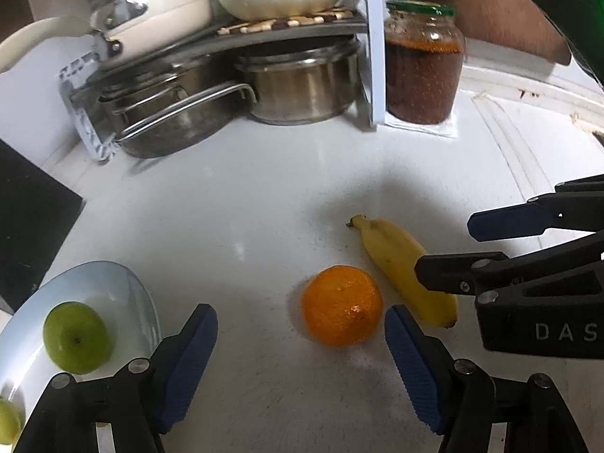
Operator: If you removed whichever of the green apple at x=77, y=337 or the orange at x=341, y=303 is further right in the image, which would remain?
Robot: the green apple
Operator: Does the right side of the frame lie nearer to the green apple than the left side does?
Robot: no
